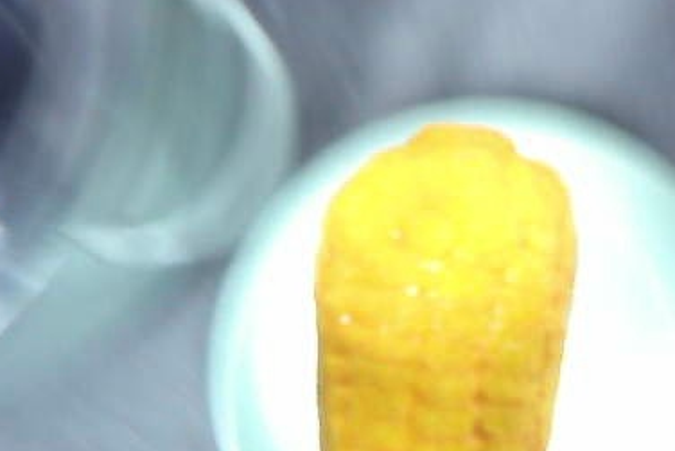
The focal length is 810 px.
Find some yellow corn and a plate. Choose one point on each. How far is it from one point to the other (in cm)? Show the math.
Yellow corn: at (446, 263), depth: about 9.2 cm
Plate: at (661, 374), depth: about 31.5 cm
Gap across the image: about 9.1 cm
Depth gap = 31.5 - 9.2 = 22.3 cm
Straight-line distance = sqrt(gap across the image^2 + depth gap^2) = sqrt(9.1^2 + 22.3^2) = 24.1 cm
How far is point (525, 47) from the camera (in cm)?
30.1
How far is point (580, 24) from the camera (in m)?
0.30
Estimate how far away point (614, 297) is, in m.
0.31
